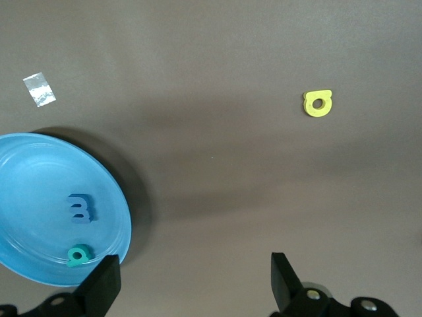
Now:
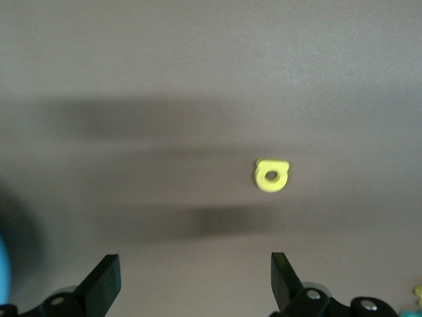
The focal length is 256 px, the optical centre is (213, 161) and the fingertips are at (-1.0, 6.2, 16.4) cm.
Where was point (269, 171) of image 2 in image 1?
[316, 99]
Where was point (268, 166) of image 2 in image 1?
[314, 96]
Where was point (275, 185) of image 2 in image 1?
[323, 110]
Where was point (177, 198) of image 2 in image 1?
[243, 134]
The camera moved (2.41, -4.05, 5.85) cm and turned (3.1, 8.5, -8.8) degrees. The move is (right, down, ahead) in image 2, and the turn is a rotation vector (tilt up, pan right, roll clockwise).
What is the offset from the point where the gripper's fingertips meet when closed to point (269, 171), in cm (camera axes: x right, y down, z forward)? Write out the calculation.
Match in image 1: (316, 99)
Lens distortion: small
With the camera's turn undone = (316, 99) rotated by (-3.1, -8.5, 8.8) degrees = (280, 129)
Shift in y = 129 - 171 = -42 px
Pixels from centre = 129 - 161 = -32 px
Depth = (focal length * move down - pixels from centre * move ahead) / shift = (256 * (-4.05) - (-32) * 5.85) / (-42) = (-1036.8 - (-187.2)) / (-42) = -849.6 / (-42) = 20.2 cm
Right of the camera = (x - centre x) * depth / focal length = (269 - 213) * 20.2 / 256 = 4.4 cm
Down from the camera = (y - centre y) * depth / focal length = (171 - 161) * 20.2 / 256 = 0.8 cm
Offset = (right, down, depth) - fingertips = (4.4, 0.8, 20.2) - (-1.0, 6.2, 16.4) = (5.4, -5.4, 3.8) cm
Between the fingers? no
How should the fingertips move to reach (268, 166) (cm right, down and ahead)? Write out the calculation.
Match in image 1: (314, 96)
Lens distortion: small
With the camera's turn undone = (314, 96) rotated by (-3.1, -8.5, 8.8) degrees = (279, 126)
Shift in y = 126 - 166 = -40 px
Pixels from centre = 126 - 161 = -35 px
Depth = (focal length * move down - pixels from centre * move ahead) / shift = (256 * (-4.05) - (-35) * 5.85) / (-40) = (-1036.8 - (-204.75)) / (-40) = -832.05 / (-40) = 20.8 cm
Right of the camera = (x - centre x) * depth / focal length = (268 - 213) * 20.8 / 256 = 4.5 cm
Down from the camera = (y - centre y) * depth / focal length = (166 - 161) * 20.8 / 256 = 0.4 cm
Offset = (right, down, depth) - fingertips = (4.5, 0.4, 20.8) - (-1.0, 6.2, 16.4) = (5.5, -5.8, 4.4) cm
Between the fingers? no
